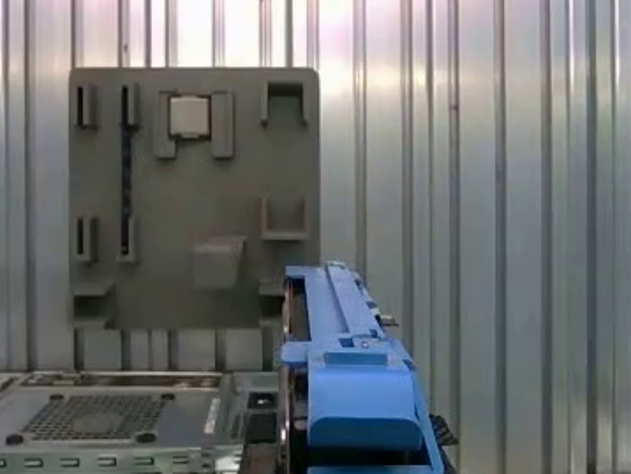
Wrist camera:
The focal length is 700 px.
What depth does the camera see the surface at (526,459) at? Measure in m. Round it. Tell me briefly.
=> 0.62 m or so.
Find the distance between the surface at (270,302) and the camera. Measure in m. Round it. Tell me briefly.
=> Estimated at 0.58 m.
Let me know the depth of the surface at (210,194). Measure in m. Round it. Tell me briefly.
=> Roughly 0.58 m from the viewpoint.
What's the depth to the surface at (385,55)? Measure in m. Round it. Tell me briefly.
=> 0.59 m, roughly.
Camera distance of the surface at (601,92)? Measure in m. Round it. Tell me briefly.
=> Somewhere near 0.60 m.
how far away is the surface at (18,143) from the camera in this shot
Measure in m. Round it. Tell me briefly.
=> Roughly 0.58 m.
